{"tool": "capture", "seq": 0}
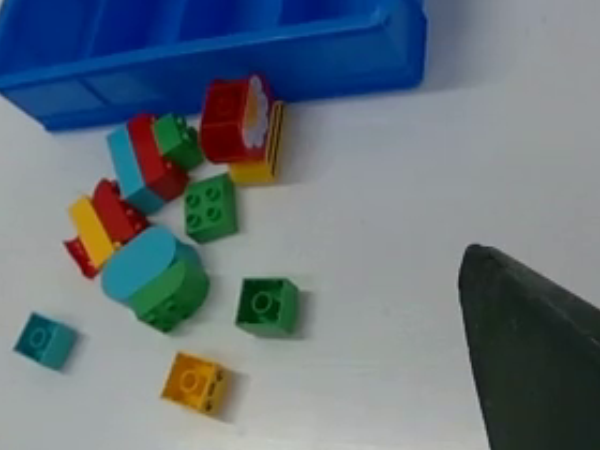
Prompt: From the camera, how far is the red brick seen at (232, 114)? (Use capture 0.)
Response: 55.0 centimeters

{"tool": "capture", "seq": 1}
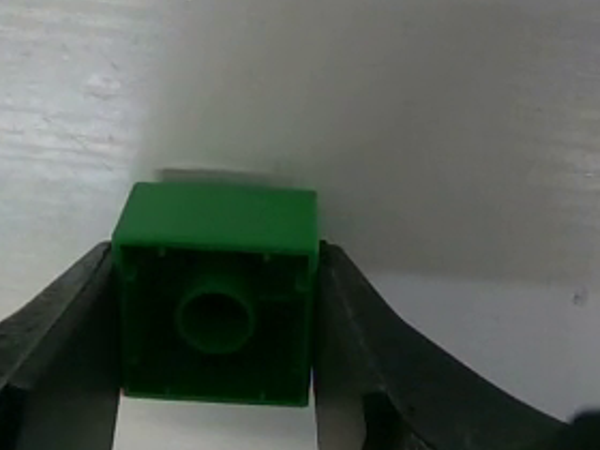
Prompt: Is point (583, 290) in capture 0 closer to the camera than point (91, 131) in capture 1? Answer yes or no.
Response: no

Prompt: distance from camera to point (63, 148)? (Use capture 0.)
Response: 69.1 centimeters

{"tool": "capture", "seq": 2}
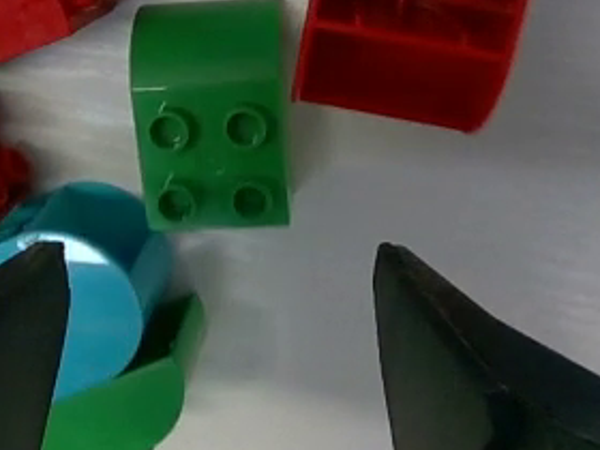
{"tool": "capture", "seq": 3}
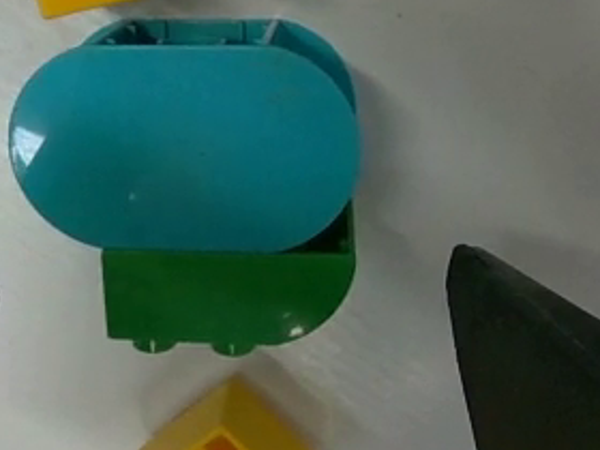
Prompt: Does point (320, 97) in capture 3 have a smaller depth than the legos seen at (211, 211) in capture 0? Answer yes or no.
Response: yes

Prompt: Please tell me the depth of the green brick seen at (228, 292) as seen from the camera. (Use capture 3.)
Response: 15.9 centimeters

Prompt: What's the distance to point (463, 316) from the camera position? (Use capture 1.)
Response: 16.0 centimeters

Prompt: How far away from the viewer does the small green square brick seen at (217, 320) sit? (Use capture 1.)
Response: 13.6 centimeters

